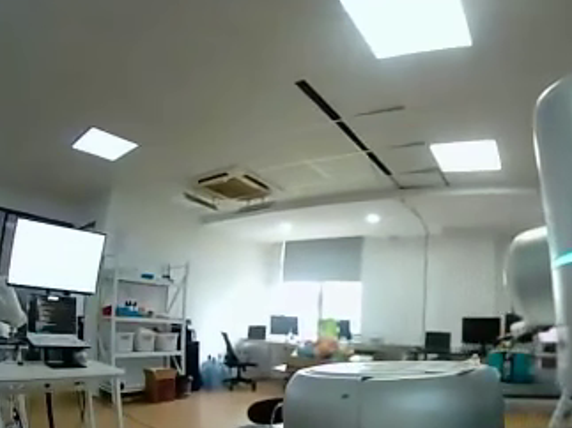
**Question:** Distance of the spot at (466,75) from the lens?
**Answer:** approximately 2.17 m

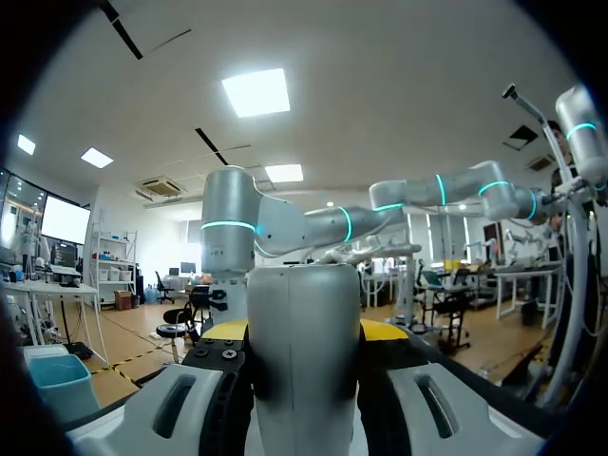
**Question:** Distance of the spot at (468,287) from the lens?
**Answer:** approximately 1.58 m

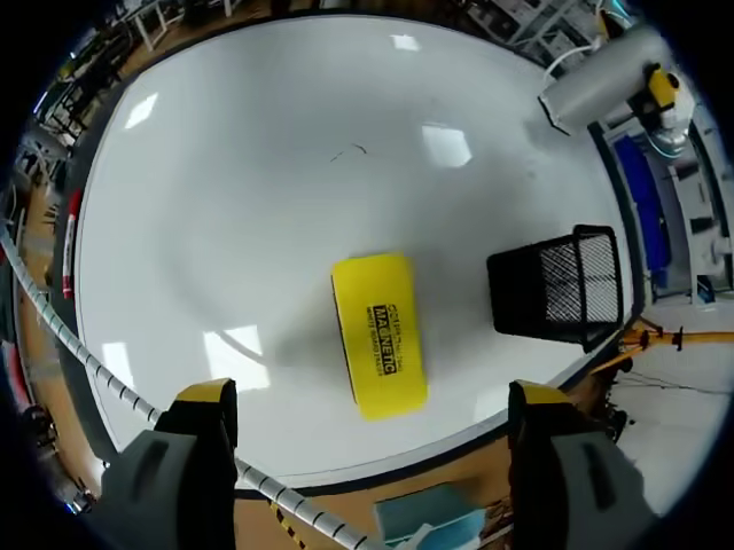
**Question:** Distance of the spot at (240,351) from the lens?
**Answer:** approximately 0.15 m

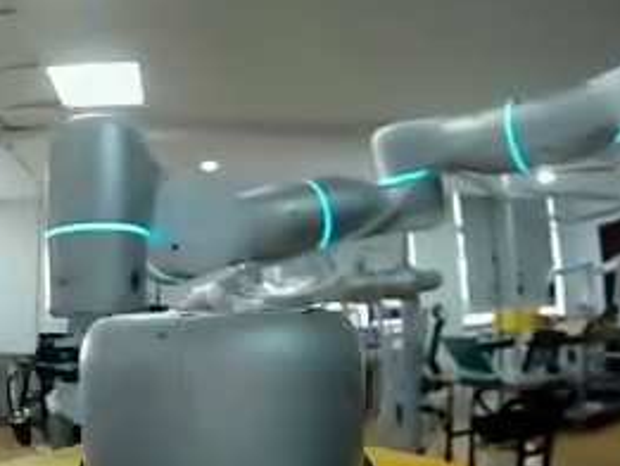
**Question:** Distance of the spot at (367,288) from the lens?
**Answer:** approximately 1.95 m

